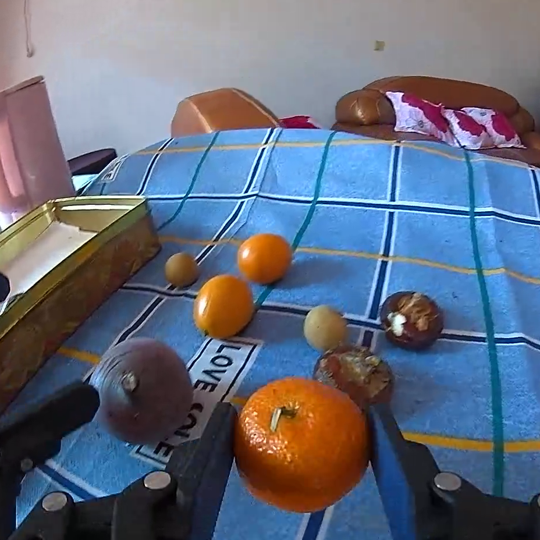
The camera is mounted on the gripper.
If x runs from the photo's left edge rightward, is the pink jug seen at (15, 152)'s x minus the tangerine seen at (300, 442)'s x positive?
No
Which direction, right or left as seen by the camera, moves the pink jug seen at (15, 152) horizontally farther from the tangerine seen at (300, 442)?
Left
